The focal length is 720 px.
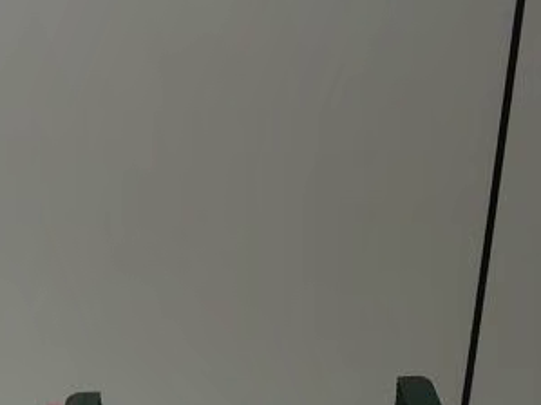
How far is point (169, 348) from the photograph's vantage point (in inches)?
17.20

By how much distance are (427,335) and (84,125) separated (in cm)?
23.0

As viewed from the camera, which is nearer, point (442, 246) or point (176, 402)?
point (442, 246)

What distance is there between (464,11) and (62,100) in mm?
229

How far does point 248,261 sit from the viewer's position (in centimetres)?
41.2

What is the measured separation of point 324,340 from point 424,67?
0.162 metres

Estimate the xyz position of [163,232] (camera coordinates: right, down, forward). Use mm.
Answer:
(-63, 18, 420)

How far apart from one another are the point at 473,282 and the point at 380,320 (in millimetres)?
54

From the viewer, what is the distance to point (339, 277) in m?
0.402

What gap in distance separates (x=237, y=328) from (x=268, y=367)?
0.098 feet

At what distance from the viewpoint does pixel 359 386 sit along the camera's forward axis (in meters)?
0.413

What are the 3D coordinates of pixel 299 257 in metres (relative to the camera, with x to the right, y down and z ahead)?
(0.016, 0.031, 0.404)

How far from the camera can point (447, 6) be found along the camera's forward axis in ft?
1.173

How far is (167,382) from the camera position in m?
0.443

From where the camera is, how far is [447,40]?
361 millimetres

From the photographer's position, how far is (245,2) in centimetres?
37.9

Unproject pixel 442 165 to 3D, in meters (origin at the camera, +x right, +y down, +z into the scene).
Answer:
(0.089, -0.019, 0.375)

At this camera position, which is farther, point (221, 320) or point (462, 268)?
point (221, 320)

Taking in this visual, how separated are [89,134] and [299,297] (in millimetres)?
156

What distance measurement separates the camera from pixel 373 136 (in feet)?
1.246

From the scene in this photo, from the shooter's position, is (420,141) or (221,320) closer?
(420,141)
